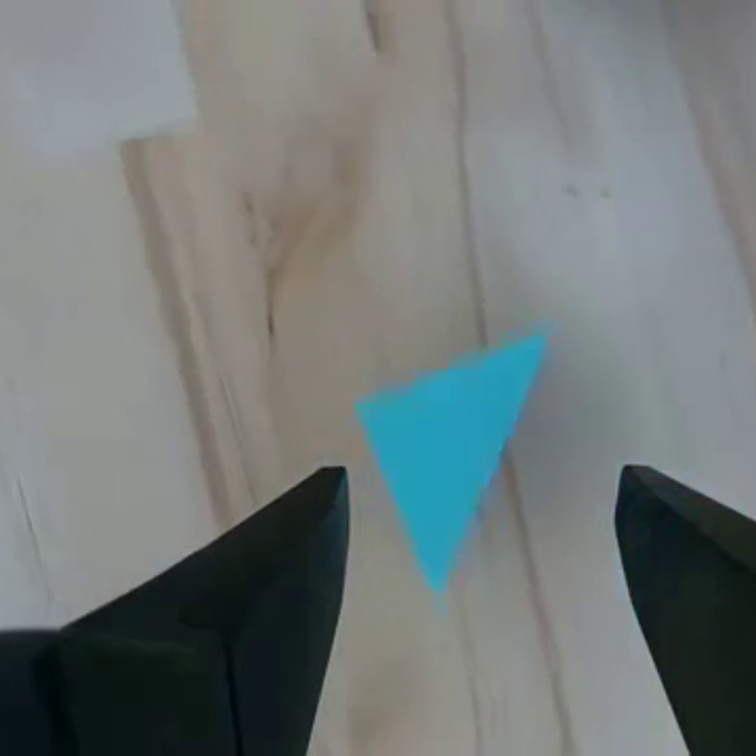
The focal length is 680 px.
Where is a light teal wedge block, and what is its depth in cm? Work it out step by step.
Location: (452, 450)
Edges: (355, 406), (498, 468)
Size in the image = √((498 − 355)² + (468 − 406)²) = 156 px
True size ≈ 3.7 cm
Depth = focal length × true size ÷ size in the image = 680 × 3.7 ÷ 156 = 16.1 cm
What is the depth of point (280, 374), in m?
0.165
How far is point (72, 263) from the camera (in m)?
0.167
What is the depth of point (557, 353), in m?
0.162
